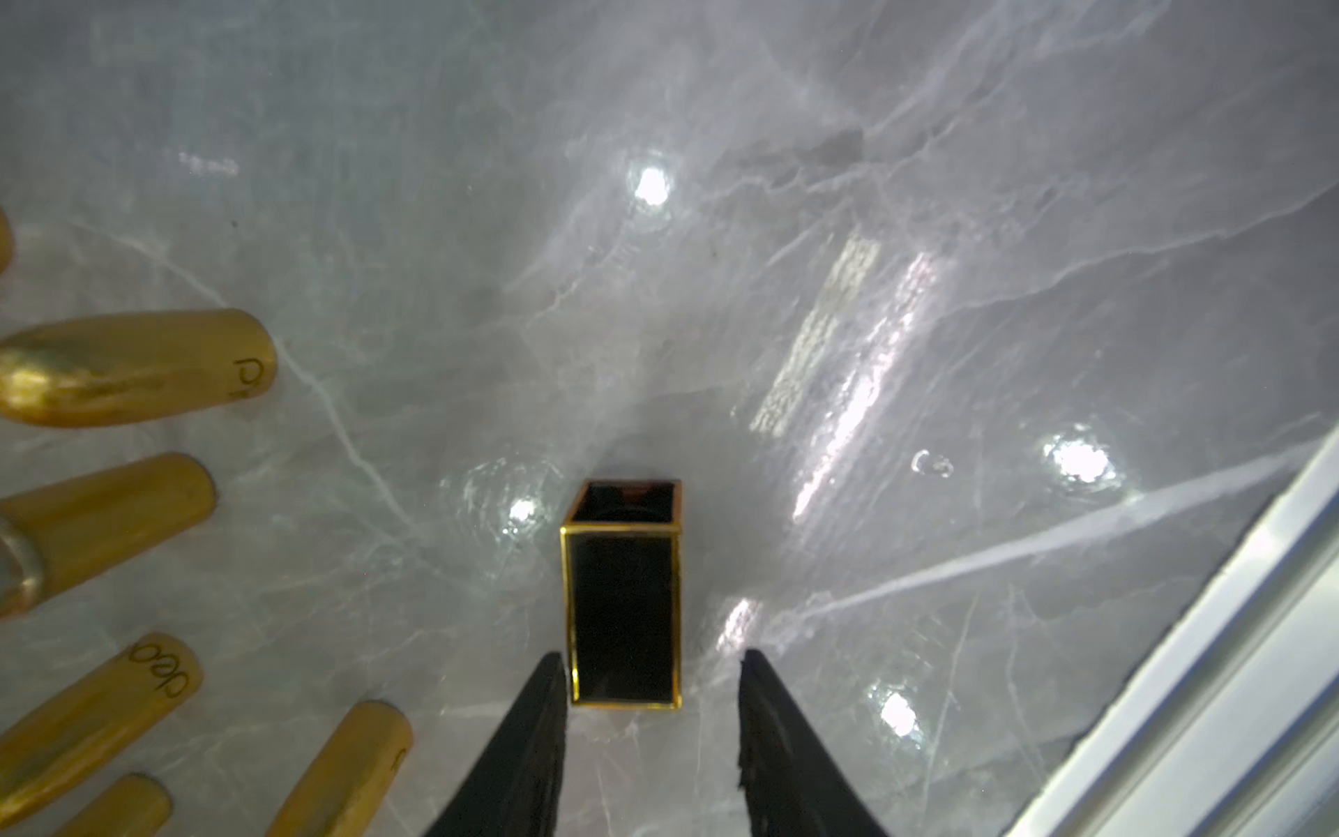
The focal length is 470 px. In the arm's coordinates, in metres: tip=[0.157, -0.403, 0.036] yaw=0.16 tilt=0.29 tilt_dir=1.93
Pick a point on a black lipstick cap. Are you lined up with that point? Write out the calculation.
Black lipstick cap: pixel (622, 617)
Where the gripper would land: (655, 675)
Gap right in the picture ≈ -0.006 m
Gap up in the picture ≈ 0.014 m
Picture right, in the arm's axes = (cos(yaw), sin(yaw)) = (cos(0.16), sin(0.16)) = (0.987, 0.159)
Picture up, in the arm's axes = (-sin(yaw), cos(yaw)) = (-0.159, 0.987)
Move = gap right × picture right + gap up × picture up = -0.006 × (0.987, 0.159) + 0.014 × (-0.159, 0.987) = (-0.008, 0.013) m
Goal = tip + move = (0.157, -0.403) + (-0.008, 0.013) = (0.149, -0.390) m
Length of the move = √((-0.008)² + 0.013²) = 0.015 m
Lined up (within 0.02 m)? 0.015 < 0.02, so yes
